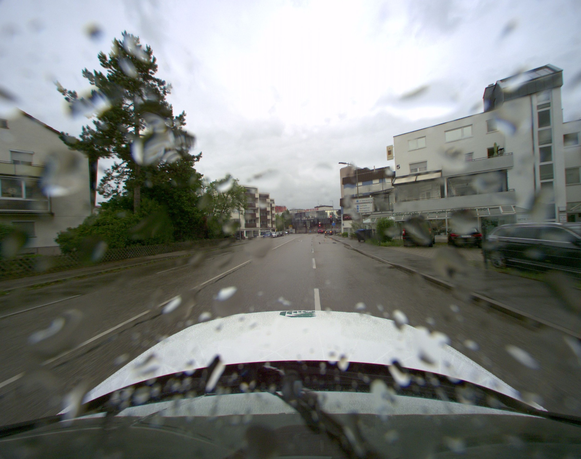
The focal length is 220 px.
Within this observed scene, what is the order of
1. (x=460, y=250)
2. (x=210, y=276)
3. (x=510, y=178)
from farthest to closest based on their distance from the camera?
(x=510, y=178) → (x=460, y=250) → (x=210, y=276)

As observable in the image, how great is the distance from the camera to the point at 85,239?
12.5m

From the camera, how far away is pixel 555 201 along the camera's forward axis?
752 inches

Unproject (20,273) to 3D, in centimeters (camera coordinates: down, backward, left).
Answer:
(187, -901, 1136)

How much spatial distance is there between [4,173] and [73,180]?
3634 mm

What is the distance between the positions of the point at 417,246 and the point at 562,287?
11867 millimetres

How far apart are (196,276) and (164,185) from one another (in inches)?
588

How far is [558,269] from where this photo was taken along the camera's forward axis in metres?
4.85

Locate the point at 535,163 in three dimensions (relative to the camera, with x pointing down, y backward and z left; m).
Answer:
(-5.73, -19.58, -21.72)

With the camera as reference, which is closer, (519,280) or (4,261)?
(519,280)

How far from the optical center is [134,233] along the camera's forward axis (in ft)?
48.9

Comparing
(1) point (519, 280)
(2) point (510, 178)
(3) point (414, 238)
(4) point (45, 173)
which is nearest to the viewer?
(1) point (519, 280)

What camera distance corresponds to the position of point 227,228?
32696mm

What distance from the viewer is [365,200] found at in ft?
74.6

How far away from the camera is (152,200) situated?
1859cm

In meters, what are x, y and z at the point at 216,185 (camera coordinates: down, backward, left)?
(-5.29, -27.13, 9.73)

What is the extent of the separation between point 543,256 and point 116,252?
61.9 feet

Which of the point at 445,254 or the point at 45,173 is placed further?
the point at 45,173

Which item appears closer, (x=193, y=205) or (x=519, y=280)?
(x=519, y=280)

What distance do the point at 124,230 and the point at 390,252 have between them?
16.7m

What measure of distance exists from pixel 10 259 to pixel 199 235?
1426 centimetres

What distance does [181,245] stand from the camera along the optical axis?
19984 millimetres

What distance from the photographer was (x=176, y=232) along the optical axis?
23338 mm
